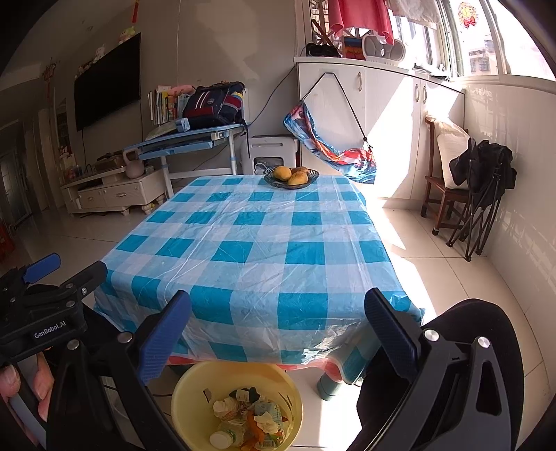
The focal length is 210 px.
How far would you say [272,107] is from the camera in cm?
133.1

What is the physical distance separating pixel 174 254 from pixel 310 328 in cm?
23.6

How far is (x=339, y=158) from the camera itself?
118.1cm

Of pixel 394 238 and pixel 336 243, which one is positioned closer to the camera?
pixel 336 243

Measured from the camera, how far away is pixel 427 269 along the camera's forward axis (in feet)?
2.751

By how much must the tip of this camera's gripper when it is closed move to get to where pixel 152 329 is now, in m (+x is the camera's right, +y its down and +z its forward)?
(-0.054, 0.004, -0.057)

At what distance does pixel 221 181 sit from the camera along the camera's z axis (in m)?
0.627

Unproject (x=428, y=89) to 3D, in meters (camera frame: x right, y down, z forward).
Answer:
(0.965, -0.921, 0.880)

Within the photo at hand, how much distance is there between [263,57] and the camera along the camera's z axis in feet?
3.726

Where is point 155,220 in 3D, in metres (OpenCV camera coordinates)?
(-0.282, -0.028, 0.431)

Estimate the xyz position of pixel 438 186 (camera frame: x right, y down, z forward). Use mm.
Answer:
(968, -281, 1001)

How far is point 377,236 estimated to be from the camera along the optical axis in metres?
0.326

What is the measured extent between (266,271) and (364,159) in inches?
45.43

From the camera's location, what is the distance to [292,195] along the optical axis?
50.3 cm

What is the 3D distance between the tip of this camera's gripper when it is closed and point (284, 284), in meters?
0.124

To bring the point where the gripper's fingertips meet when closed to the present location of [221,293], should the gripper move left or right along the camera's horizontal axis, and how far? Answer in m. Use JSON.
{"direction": "left", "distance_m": 0.069}

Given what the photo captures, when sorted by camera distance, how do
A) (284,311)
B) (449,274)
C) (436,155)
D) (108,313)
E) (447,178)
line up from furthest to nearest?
(436,155), (447,178), (449,274), (108,313), (284,311)

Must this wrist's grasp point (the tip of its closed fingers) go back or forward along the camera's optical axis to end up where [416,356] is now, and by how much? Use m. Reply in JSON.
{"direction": "back", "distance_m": 0.073}

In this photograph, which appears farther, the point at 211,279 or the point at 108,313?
the point at 108,313

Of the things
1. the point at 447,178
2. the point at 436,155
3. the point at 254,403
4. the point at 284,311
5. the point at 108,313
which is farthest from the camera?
the point at 436,155

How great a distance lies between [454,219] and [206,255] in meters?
1.569

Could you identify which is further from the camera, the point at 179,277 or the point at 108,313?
the point at 108,313

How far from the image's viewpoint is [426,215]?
50.09 inches

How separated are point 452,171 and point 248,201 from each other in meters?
1.056

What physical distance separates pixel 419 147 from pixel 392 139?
0.217 m

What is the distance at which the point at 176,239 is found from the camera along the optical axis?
0.358 m

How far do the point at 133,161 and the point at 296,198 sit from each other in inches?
59.55
